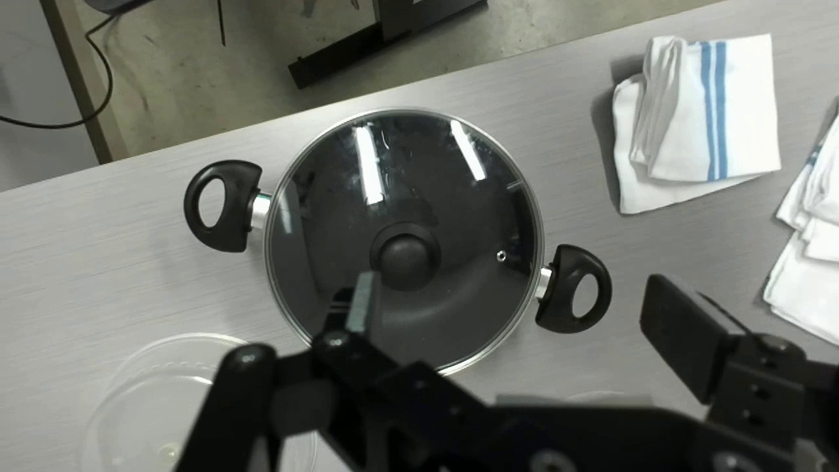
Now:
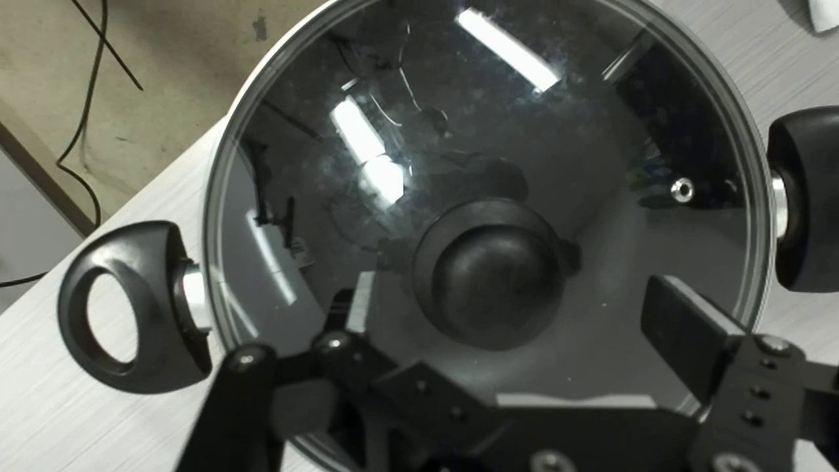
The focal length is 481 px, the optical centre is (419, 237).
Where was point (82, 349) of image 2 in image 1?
[192, 212]
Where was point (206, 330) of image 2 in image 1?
[253, 228]
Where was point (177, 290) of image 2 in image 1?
[250, 203]
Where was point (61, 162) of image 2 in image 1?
[90, 35]
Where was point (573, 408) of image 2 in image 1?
on the gripper
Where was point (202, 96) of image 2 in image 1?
[235, 38]
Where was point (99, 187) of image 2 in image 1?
[110, 70]
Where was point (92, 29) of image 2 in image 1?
out of view
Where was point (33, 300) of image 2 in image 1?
[128, 165]
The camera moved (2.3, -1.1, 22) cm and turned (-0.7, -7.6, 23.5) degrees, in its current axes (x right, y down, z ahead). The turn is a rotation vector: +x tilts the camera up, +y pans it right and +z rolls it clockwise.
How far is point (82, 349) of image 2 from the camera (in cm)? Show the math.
Match in image 1: (192, 212)
Lens distortion: small
With the camera's turn undone = (192, 212) rotated by (0.7, 7.6, -23.5) degrees = (271, 283)
Shift in x = 271 - 82 = 189 px
Pixels from centre = 271 - 419 = -148 px
Depth = (focal length * move right - pixels from centre * move ahead) / shift = (481 * 2.3 - (-148) * 22) / 189 = (1106.3 - (-3256)) / 189 = 4362.3 / 189 = 23.1 cm
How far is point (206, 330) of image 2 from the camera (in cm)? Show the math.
Match in image 1: (253, 228)
Lens distortion: small
With the camera's turn undone = (253, 228) rotated by (0.7, 7.6, -23.5) degrees = (329, 275)
Shift in x = 329 - 206 = 123 px
Pixels from centre = 329 - 419 = -90 px
Depth = (focal length * move right - pixels from centre * move ahead) / shift = (481 * 2.3 - (-90) * 22) / 123 = (1106.3 - (-1980)) / 123 = 3086.3 / 123 = 25.1 cm
